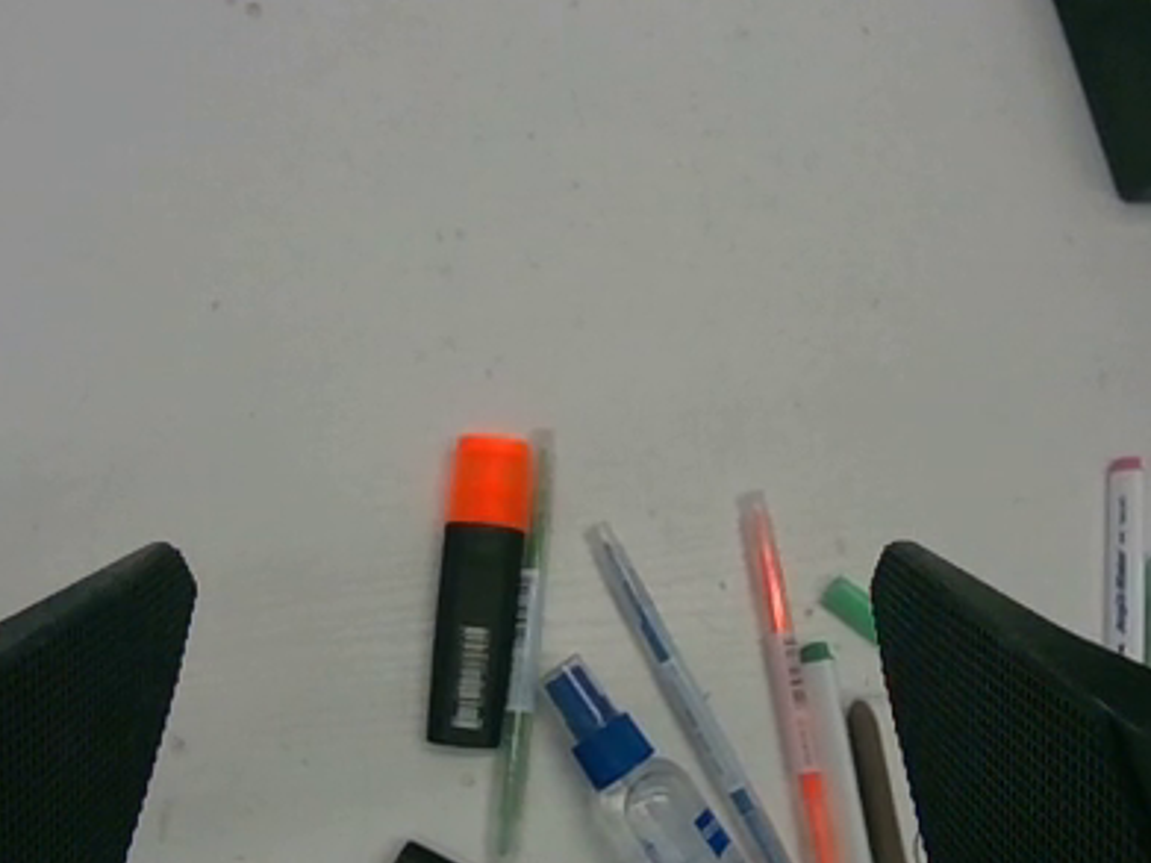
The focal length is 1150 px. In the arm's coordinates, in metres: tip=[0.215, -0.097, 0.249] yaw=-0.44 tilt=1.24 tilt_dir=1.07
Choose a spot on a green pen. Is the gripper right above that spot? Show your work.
Green pen: at (519, 708)
Going straight down, the gripper lands at: (426, 798)
Error right in the image ~ 0.029 m
Error up in the image ~ 0.028 m
Image right, in the arm's axes = (cos(yaw), sin(yaw)) = (cos(-0.44), sin(-0.44)) = (0.905, -0.426)
Image up, in the arm's axes = (-sin(yaw), cos(yaw)) = (0.426, 0.905)
Move = error right * image right + error up * image up = 0.029 * (0.905, -0.426) + 0.028 * (0.426, 0.905) = (0.038, 0.013) m
Target = tip + move = (0.215, -0.097) + (0.038, 0.013) = (0.253, -0.084) m
Length of the move = sqrt(0.038**2 + 0.013**2) = 0.040 m
Lined up (within 0.02 m)? 0.040 >= 0.02, so no
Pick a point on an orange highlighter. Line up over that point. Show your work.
Orange highlighter: at (755, 522)
Going straight down, the gripper lands at: (426, 798)
Error right in the image ~ 0.114 m
Error up in the image ~ 0.097 m
Image right, in the arm's axes = (cos(yaw), sin(yaw)) = (cos(-0.44), sin(-0.44)) = (0.905, -0.426)
Image up, in the arm's axes = (-sin(yaw), cos(yaw)) = (0.426, 0.905)
Move = error right * image right + error up * image up = 0.114 * (0.905, -0.426) + 0.097 * (0.426, 0.905) = (0.144, 0.039) m
Target = tip + move = (0.215, -0.097) + (0.144, 0.039) = (0.359, -0.058) m
Length of the move = sqrt(0.144**2 + 0.039**2) = 0.149 m
Already lined up (within 0.02 m)? 0.149 >= 0.02, so no
